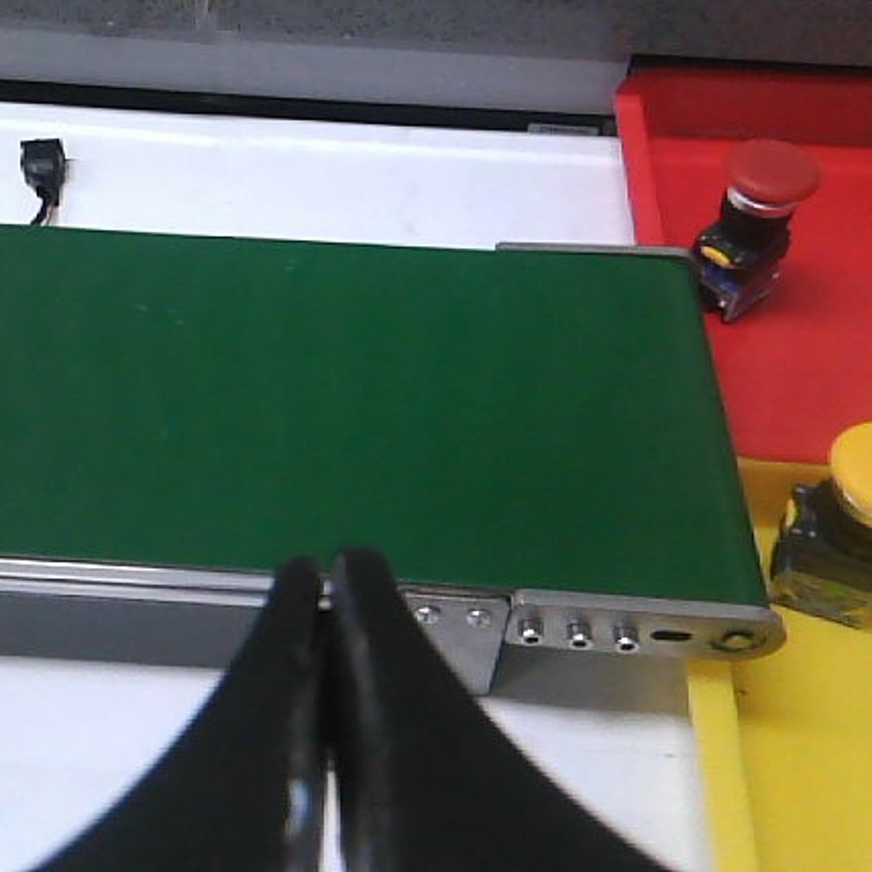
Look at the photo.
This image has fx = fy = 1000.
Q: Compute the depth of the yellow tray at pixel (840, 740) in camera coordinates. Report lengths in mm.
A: 338
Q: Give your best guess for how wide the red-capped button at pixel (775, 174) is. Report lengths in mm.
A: 36
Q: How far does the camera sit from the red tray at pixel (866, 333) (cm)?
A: 45.7
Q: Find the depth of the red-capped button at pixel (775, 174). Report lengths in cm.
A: 41.3
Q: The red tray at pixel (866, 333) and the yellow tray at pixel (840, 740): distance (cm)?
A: 19.7
